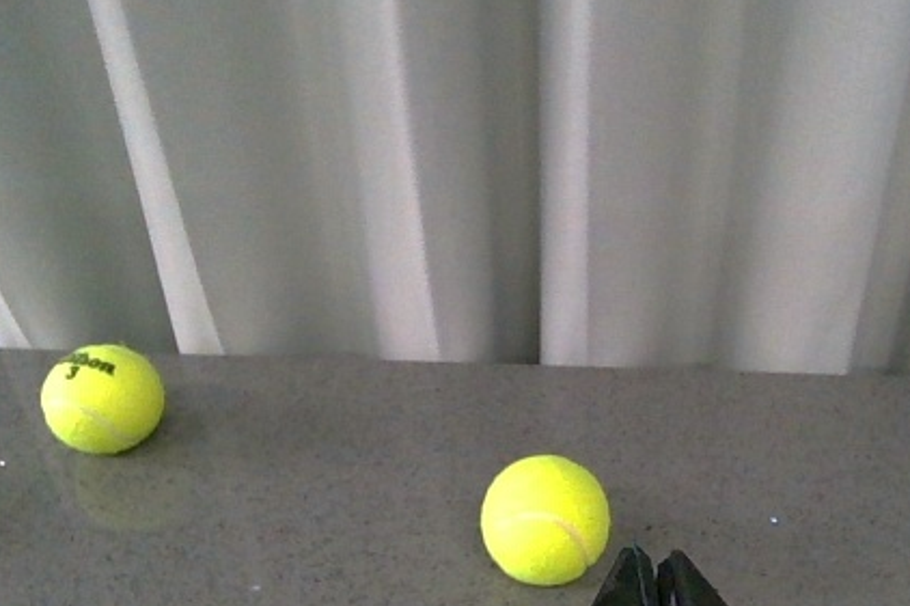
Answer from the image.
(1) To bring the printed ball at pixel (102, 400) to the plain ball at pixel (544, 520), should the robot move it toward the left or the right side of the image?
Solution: right
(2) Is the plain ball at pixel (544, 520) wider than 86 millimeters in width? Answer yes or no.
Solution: No.
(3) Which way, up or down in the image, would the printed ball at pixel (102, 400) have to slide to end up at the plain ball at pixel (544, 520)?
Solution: down
